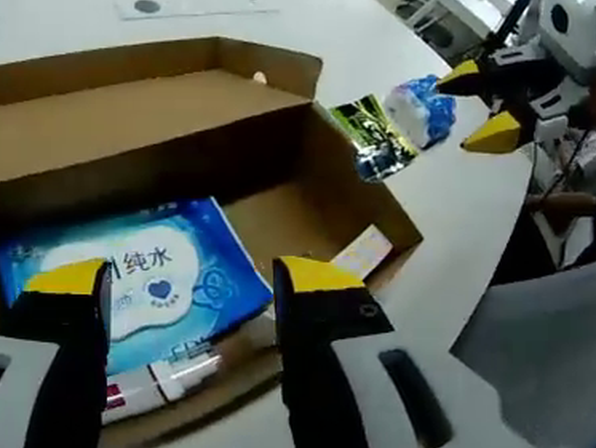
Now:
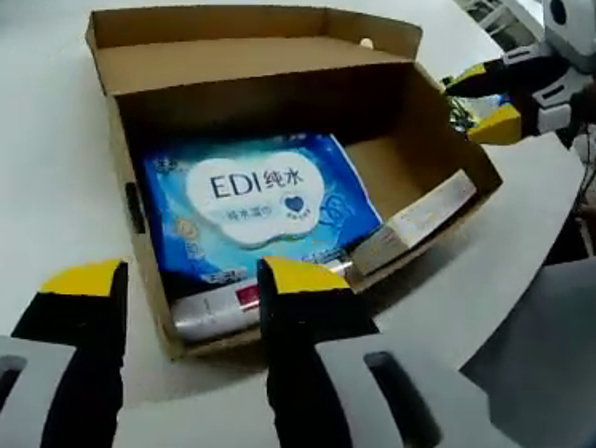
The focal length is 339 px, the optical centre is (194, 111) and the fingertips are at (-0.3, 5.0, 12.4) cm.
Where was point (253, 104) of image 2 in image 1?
[111, 181]
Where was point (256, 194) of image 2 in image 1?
[115, 282]
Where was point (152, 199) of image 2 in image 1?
[3, 296]
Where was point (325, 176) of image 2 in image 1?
[201, 250]
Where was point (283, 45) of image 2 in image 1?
[166, 88]
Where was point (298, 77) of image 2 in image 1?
[163, 146]
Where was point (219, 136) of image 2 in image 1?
[79, 216]
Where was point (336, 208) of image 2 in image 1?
[215, 286]
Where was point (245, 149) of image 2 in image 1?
[106, 228]
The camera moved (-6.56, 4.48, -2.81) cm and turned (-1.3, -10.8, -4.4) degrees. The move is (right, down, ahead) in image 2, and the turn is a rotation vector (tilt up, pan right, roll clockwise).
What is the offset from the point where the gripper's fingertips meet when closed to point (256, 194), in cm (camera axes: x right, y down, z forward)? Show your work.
In image 1: (115, 282)
Lens distortion: too large to triangulate
Depth by eye ≈ 23.6 cm
Right of the camera ≈ 4.5 cm
Down from the camera ≈ 5.9 cm
Offset = (right, down, depth) − fingertips = (4.5, 5.9, 23.6) − (-0.3, 5.0, 12.4) = (4.8, 0.9, 11.2) cm
Would closing now pinch that exact spot? no
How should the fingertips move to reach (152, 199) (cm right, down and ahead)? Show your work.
In image 1: (3, 296)
Lens distortion: too large to triangulate
Depth by eye ≈ 21.3 cm
Right of the camera = (x − centre x) × depth ÷ focal length = (152 − 194) × 21.3 ÷ 339 = -2.6 cm
Down from the camera = (y − centre y) × depth ÷ focal length = (199 − 111) × 21.3 ÷ 339 = 5.5 cm
Offset = (right, down, depth) − fingertips = (-2.6, 5.5, 21.3) − (-0.3, 5.0, 12.4) = (-2.3, 0.5, 8.9) cm
Would closing now pinch that exact spot? no
